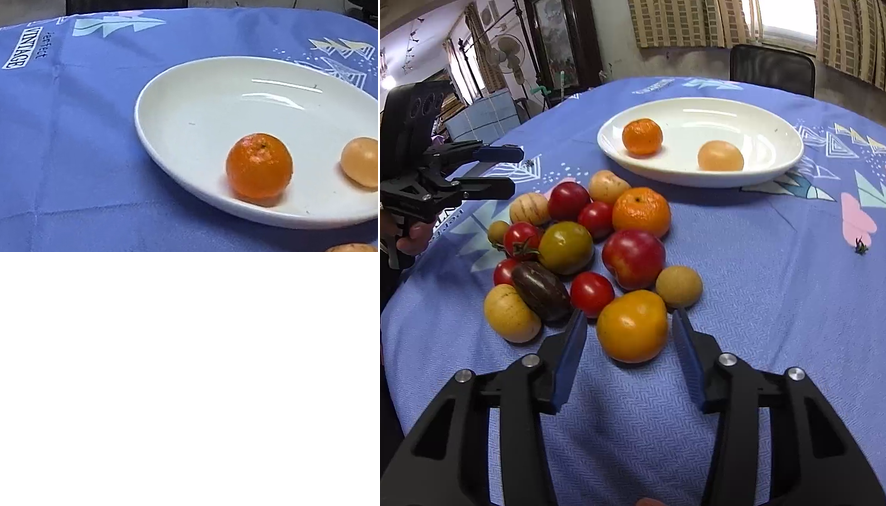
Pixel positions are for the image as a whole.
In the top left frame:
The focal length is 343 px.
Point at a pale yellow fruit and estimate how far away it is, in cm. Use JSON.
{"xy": [367, 163], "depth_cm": 26.0}
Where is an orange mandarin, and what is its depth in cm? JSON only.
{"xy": [259, 166], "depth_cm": 22.4}
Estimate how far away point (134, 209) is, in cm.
23.0
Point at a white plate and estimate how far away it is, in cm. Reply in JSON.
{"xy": [180, 85], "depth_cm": 33.4}
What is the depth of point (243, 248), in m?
0.215
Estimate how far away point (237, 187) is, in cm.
22.9
